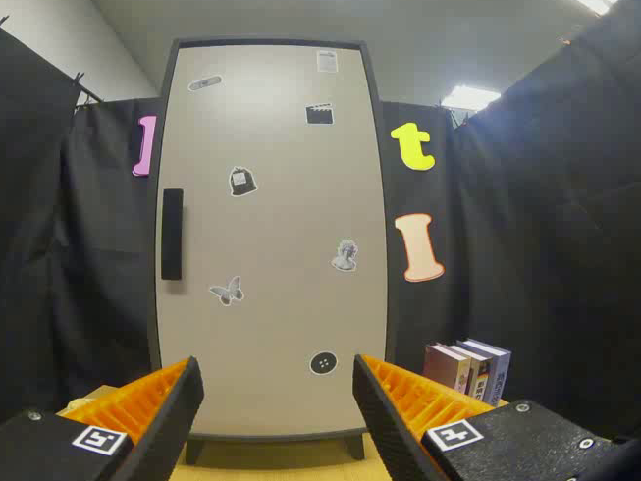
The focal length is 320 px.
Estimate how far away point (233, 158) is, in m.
0.45
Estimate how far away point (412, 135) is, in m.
1.41
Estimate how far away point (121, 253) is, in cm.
102.4
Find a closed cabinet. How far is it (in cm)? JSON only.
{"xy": [274, 237], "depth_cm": 44.3}
